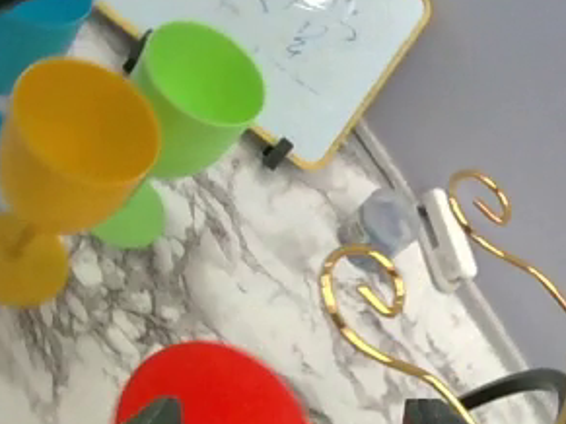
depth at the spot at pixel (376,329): 69.4 centimeters.
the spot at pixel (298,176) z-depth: 74.6 centimeters.
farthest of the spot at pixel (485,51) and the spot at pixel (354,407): The spot at pixel (485,51).
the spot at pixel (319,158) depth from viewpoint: 72.2 centimeters.
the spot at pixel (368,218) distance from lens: 69.8 centimeters.
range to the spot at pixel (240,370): 26.3 centimeters.
